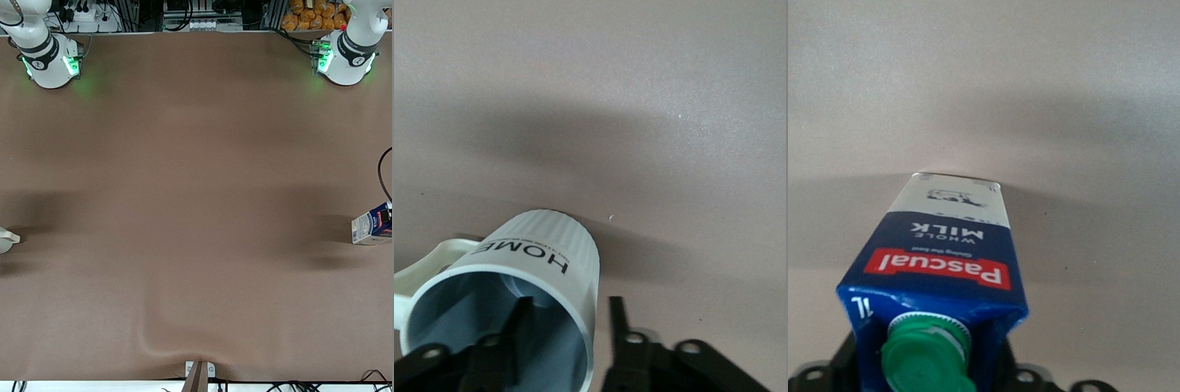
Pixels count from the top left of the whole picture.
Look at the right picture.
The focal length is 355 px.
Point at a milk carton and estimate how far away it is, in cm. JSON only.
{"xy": [934, 292], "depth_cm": 12.5}
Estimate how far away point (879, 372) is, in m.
0.130
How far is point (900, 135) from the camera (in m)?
0.292
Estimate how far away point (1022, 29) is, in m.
0.263
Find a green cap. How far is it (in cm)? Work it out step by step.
Location: (927, 362)
Opposite edges: (884, 343), (972, 381)
Apparent size = sqrt((972 - 884)^2 + (381 - 343)^2) = 96 px
Real size: about 3.2 cm
Distance = focal length * real size / apparent size = 355 * 3.2 / 96 = 11.8 cm
